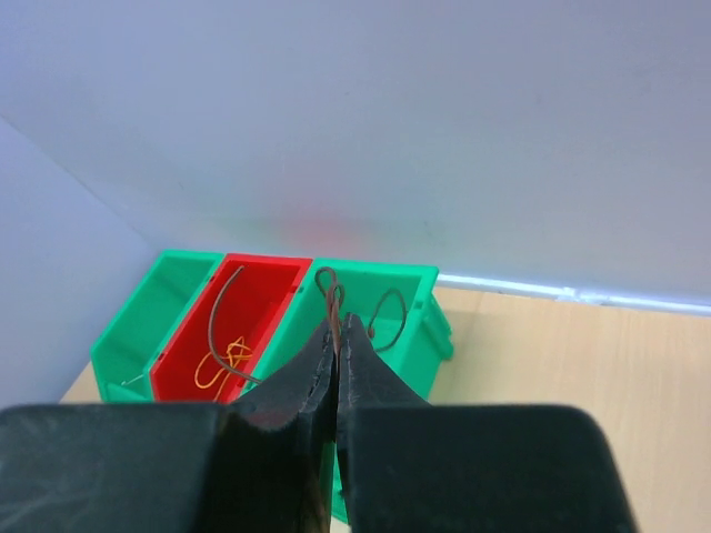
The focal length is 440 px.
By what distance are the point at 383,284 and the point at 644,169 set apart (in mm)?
197

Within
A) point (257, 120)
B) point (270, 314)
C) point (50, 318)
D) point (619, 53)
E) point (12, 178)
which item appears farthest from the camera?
point (50, 318)

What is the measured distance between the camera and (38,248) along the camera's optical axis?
58.2 cm

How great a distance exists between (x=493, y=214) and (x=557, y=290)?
0.298 ft

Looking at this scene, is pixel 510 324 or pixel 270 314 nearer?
pixel 510 324

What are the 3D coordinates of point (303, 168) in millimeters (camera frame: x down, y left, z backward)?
(-88, 47, -383)

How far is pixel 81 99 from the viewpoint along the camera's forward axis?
1.482 ft

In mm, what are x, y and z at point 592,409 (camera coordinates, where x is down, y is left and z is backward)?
(94, -157, -291)

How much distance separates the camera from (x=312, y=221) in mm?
454

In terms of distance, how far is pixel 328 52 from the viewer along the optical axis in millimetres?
268

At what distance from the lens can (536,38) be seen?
8.15 inches

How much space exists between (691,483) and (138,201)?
2.184 feet

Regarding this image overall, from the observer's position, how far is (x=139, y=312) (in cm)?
49.6

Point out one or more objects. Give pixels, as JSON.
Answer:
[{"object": "dark brown cable", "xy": [333, 298]}]

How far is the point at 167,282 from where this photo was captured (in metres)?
0.518

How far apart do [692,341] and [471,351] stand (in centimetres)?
14.9

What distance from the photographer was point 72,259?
0.617m

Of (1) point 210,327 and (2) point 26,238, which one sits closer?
(1) point 210,327
